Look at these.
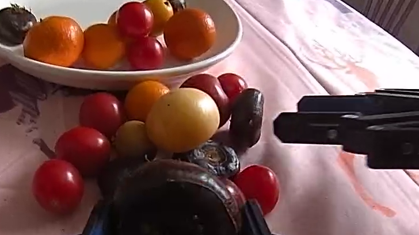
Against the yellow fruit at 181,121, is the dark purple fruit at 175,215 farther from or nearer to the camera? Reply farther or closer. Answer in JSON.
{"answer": "closer"}

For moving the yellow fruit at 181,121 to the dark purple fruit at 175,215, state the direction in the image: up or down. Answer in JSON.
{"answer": "down"}

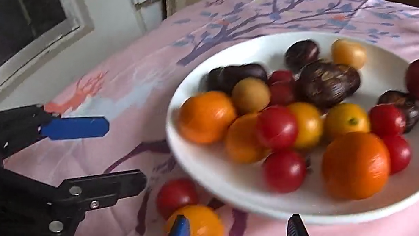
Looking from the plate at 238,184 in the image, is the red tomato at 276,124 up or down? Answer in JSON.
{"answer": "up"}

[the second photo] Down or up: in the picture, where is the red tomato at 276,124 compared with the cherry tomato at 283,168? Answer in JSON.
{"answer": "up"}

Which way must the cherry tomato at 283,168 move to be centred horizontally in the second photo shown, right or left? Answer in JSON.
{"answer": "left"}

